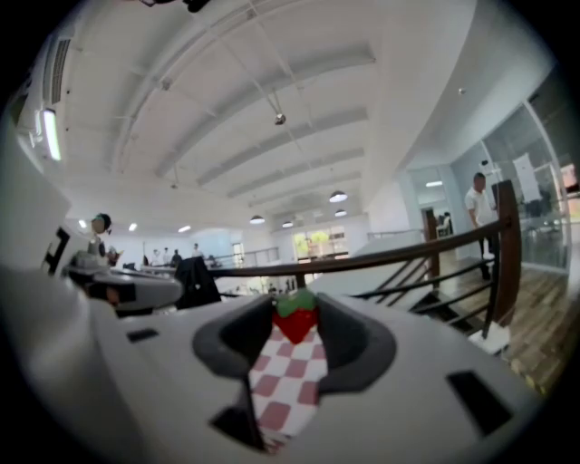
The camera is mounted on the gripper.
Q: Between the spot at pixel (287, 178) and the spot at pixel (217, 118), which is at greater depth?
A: The spot at pixel (287, 178) is the more distant one.
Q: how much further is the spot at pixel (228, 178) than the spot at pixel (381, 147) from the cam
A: Roughly 212 cm.
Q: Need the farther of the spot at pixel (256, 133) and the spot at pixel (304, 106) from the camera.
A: I'd go with the spot at pixel (256, 133).
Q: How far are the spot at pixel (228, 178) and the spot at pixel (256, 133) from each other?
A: That's roughly 232 cm.
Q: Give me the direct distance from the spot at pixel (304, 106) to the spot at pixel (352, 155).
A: It comes to 240 cm.
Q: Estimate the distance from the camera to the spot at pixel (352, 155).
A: That's 401 cm.
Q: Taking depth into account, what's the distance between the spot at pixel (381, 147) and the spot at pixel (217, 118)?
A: 355 cm or so.
